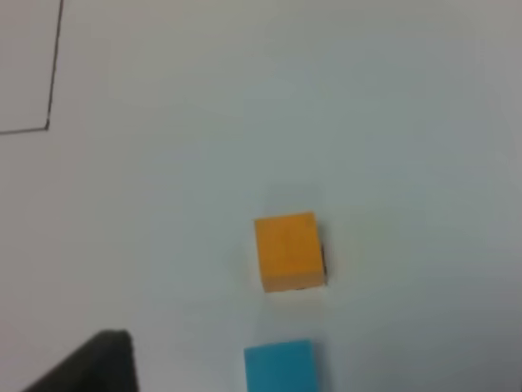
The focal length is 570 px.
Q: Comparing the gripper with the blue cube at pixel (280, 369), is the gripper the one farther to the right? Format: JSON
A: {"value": true}
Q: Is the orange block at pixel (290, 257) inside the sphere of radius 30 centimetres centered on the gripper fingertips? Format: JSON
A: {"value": true}
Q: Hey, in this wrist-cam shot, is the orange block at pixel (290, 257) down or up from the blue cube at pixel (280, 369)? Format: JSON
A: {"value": "up"}
